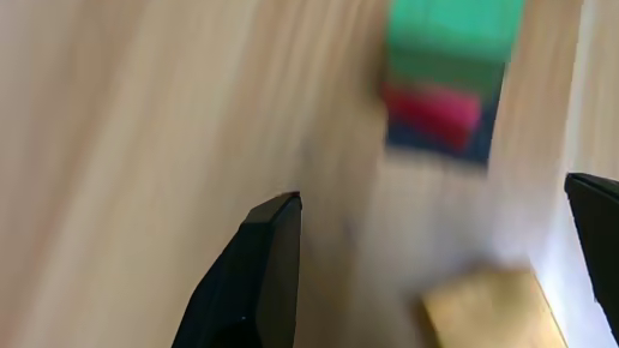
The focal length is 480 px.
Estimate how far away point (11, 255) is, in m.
0.22
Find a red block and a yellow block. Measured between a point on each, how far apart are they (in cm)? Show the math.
Red block: at (442, 112), depth ≈ 20.1 cm
Yellow block: at (492, 321), depth ≈ 17.2 cm
Difference across the image ≈ 8.1 cm
Depth difference = 20.1 - 17.2 = 2.9 cm
Distance = sqrt(difference across the image^2 + depth difference^2) = sqrt(8.1^2 + 2.9^2) = 8.6 cm
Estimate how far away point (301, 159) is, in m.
0.23
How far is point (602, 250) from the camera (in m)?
0.10
